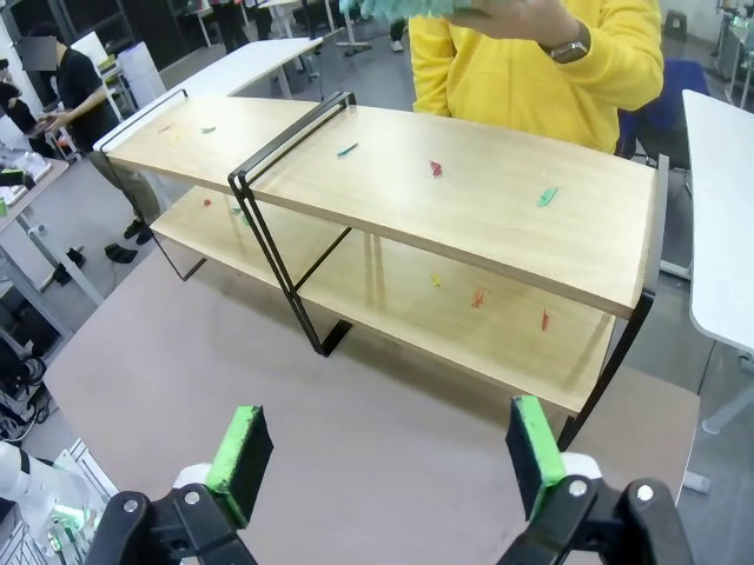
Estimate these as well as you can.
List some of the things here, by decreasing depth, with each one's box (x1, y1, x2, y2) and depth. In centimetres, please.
white table: [94, 38, 322, 151], 180.1 cm
white table: [0, 160, 104, 306], 156.1 cm
white table: [683, 91, 754, 434], 94.2 cm

